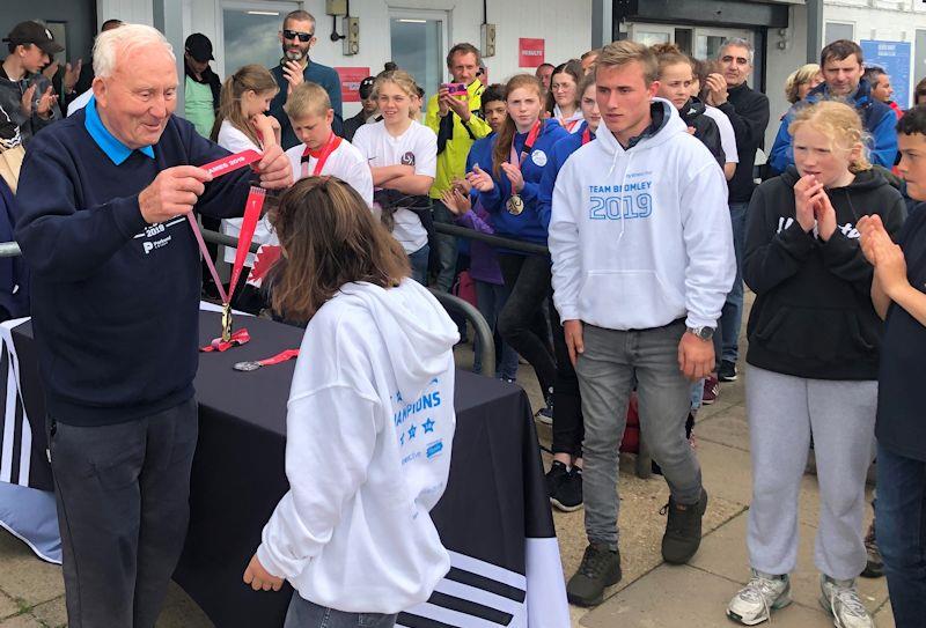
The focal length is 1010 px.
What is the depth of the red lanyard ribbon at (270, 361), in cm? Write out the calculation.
Edge pixels: (233, 369), (299, 351)
Actual size ≈ 22.0 cm
Size in the image = √((299 - 233)² + (369 - 351)²) = 68 px
Distance from the camera = focal length · actual size / size in the image = 1010 · 22.0 / 68 = 326.8 cm
